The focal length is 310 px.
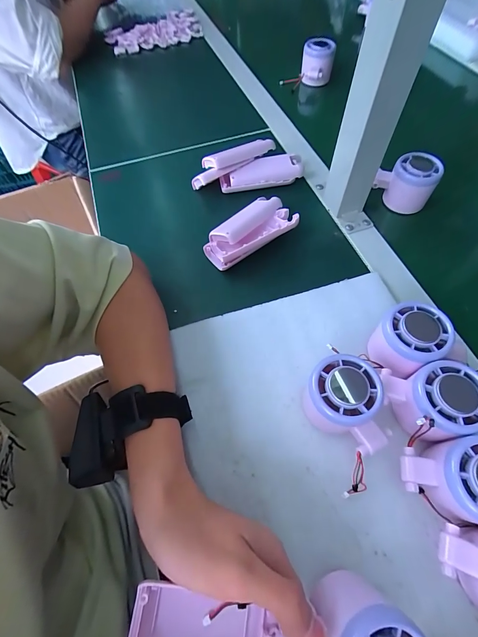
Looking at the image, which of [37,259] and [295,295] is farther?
[295,295]

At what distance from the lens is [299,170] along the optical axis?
1.415ft

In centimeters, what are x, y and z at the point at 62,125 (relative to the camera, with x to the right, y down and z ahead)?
(-47.1, -51.5, 83.0)

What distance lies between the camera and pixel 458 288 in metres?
0.719

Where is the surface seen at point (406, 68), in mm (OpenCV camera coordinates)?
(142, -213, 264)

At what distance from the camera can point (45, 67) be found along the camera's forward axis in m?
0.650

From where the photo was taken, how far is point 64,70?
0.712 m

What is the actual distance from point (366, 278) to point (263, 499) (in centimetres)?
24.9

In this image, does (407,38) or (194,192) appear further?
(194,192)

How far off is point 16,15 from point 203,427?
2.816ft

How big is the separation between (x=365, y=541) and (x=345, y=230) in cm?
32.7

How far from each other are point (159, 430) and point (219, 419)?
0.068 m

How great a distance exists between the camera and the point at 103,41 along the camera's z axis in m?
0.746

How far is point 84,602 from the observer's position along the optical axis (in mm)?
289

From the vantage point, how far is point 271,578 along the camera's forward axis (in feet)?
0.576

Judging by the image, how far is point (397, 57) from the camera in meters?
0.252

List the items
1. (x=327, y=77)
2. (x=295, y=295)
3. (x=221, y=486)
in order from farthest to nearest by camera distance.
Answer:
1. (x=327, y=77)
2. (x=295, y=295)
3. (x=221, y=486)

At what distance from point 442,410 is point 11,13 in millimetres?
956

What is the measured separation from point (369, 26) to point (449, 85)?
2.056 feet

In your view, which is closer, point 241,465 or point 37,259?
point 37,259

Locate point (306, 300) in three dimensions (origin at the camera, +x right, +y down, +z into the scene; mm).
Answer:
(73, -19, 337)

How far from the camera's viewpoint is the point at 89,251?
0.272 m

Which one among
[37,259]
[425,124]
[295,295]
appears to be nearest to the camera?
[37,259]
